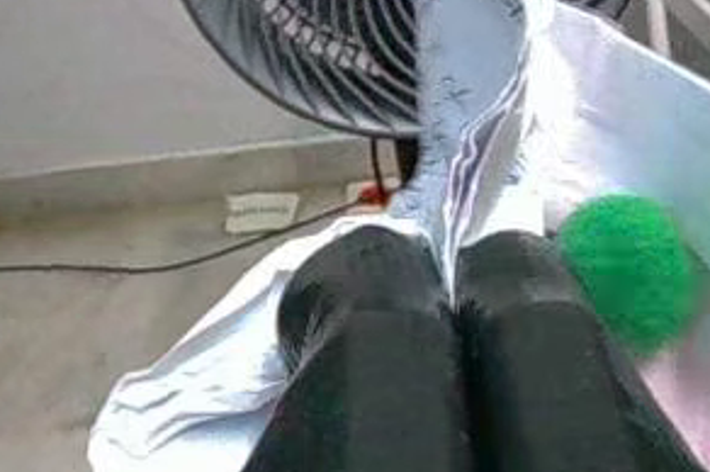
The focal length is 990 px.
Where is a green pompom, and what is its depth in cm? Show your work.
Position in the image: (623, 249)
Endpoints: (596, 200), (676, 339)
Size in pixels = √((676 - 596)² + (339 - 200)²) = 160 px
Physical size ≈ 1.9 cm
Distance from the camera = focal length × physical size / size in pixels = 990 × 1.9 / 160 = 11.8 cm
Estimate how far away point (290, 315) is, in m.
0.093
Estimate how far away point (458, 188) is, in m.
0.110
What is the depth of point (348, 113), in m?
0.557
